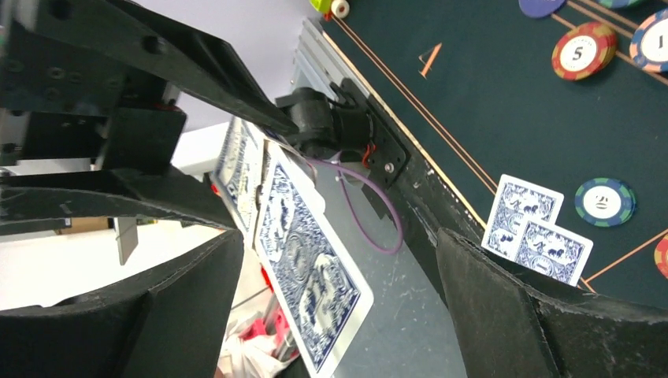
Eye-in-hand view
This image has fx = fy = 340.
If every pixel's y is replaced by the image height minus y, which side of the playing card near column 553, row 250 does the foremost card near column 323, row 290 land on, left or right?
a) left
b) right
a) left
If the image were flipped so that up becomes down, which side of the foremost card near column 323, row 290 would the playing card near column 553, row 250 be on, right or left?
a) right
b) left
a) right
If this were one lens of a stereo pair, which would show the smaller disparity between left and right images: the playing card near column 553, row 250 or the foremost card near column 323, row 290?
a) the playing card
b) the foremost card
a) the playing card
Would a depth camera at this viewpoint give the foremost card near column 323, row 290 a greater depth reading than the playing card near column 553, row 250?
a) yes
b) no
b) no
